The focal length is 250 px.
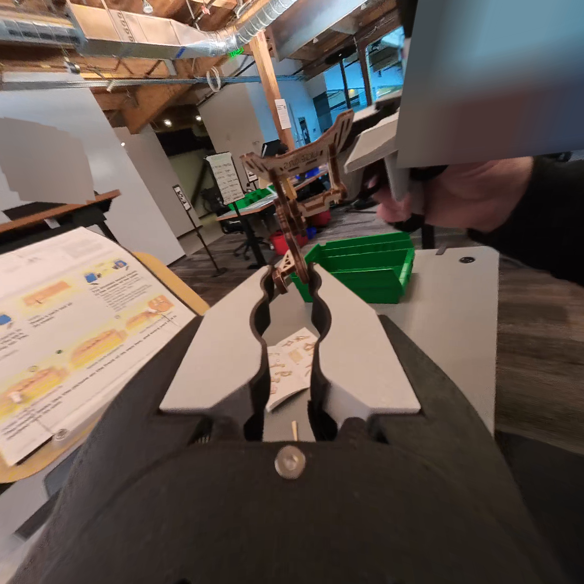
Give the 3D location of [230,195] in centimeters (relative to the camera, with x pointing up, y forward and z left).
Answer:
(71.1, 180.3, 45.6)

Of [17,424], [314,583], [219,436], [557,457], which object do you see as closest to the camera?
[314,583]

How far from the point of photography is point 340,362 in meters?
0.075

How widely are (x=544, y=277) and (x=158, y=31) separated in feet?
14.747

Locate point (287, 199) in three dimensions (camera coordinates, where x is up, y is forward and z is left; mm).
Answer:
(50, 133, 3)

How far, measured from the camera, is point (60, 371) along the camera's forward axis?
35.7 cm

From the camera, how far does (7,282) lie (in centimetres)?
41.9

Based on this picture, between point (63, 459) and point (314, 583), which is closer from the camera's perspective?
point (314, 583)

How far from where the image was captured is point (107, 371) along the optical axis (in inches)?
14.69

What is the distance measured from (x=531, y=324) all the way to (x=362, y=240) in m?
1.110

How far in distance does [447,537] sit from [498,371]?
1385 millimetres

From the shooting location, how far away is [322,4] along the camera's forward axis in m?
3.312

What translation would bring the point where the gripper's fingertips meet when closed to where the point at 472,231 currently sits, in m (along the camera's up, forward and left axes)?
(0.052, 0.119, -0.199)

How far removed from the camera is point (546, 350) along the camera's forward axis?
1.069 meters

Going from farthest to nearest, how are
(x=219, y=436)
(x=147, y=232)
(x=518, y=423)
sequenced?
1. (x=147, y=232)
2. (x=518, y=423)
3. (x=219, y=436)

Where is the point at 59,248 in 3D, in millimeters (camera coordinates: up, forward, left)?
(90, 504, 478)

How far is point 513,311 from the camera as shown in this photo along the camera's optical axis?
4.270 ft

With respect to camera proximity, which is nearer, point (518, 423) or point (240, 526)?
point (240, 526)

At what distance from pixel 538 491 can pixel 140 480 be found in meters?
0.397

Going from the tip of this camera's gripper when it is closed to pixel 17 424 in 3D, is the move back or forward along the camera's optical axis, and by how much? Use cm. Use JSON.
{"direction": "forward", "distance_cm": 16.1}

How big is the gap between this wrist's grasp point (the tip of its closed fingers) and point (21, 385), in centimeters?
43.8

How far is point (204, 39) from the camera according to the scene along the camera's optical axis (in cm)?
334.1

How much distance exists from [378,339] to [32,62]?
5.120m

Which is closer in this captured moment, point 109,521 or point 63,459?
point 109,521

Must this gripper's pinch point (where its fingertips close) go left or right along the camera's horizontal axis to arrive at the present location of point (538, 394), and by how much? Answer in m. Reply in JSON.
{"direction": "right", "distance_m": 0.947}

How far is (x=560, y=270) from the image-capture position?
25.6cm

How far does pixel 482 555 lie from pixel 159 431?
2.55 inches
